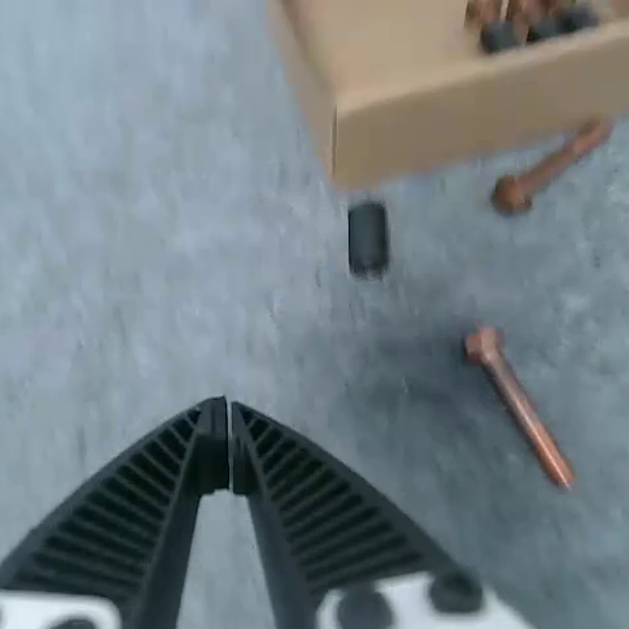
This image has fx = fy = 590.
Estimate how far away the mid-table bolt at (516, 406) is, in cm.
24.0
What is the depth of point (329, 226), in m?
0.302
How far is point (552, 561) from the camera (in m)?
0.240
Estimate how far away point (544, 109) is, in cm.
28.1
